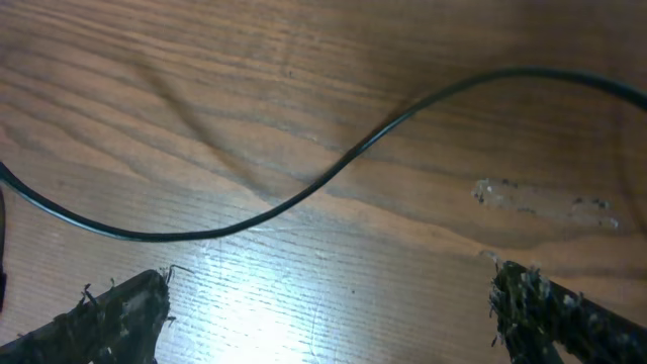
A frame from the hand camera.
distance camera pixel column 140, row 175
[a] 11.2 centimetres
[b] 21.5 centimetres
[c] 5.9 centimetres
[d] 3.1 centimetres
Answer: b
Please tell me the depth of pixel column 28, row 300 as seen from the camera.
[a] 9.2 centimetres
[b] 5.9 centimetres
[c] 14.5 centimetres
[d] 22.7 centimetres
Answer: d
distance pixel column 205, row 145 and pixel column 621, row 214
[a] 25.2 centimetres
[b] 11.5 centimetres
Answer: a
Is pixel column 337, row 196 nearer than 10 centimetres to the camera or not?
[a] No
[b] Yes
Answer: a
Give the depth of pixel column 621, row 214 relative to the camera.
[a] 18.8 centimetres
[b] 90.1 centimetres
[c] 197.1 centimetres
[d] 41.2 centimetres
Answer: a
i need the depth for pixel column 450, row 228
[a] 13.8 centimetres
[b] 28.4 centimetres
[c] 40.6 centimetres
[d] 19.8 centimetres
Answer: d
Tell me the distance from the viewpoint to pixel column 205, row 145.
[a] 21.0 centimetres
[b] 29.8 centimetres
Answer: a
